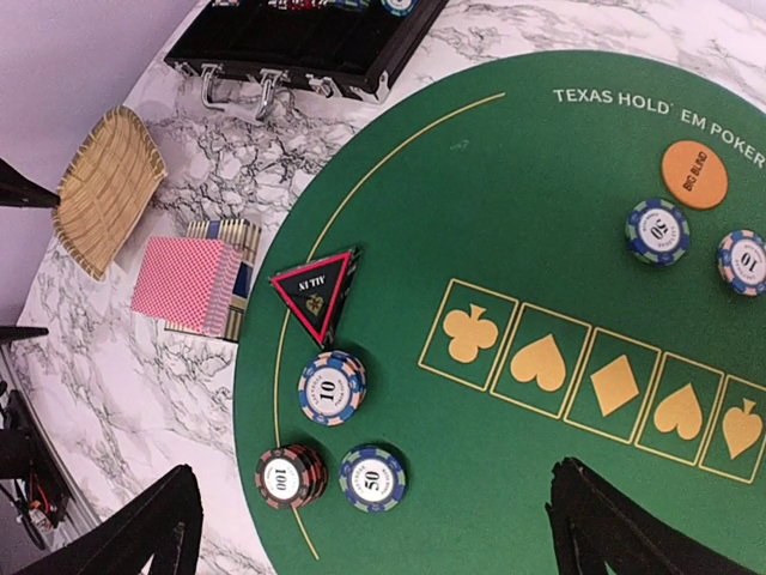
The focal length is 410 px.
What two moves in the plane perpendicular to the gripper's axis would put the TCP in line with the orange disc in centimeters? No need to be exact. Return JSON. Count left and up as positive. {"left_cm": -21, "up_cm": 6}
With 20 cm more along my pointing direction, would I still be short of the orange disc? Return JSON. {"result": false}
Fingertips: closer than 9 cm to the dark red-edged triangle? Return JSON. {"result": false}
